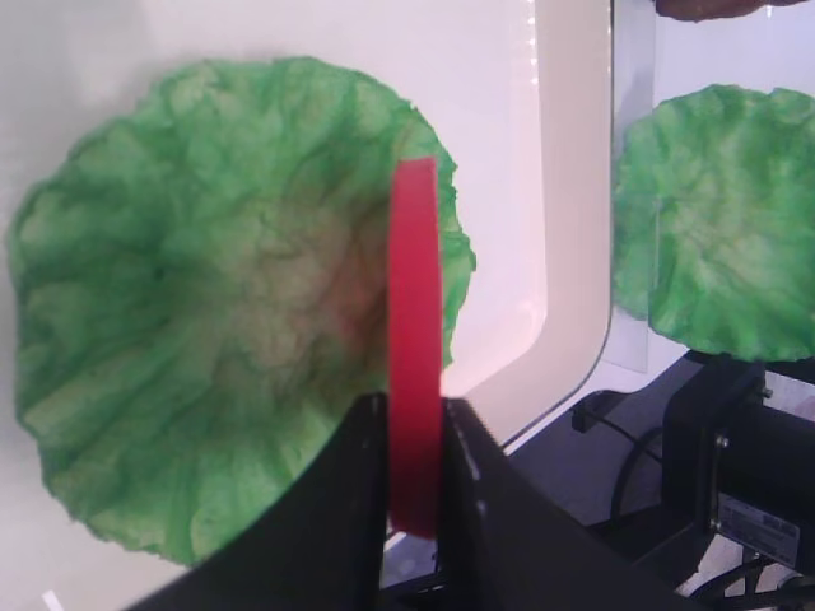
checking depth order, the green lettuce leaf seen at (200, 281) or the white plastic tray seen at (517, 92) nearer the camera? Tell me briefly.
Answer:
The closer one is the green lettuce leaf.
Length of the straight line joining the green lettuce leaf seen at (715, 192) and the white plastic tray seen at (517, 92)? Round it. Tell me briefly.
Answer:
Best guess: 10 centimetres.
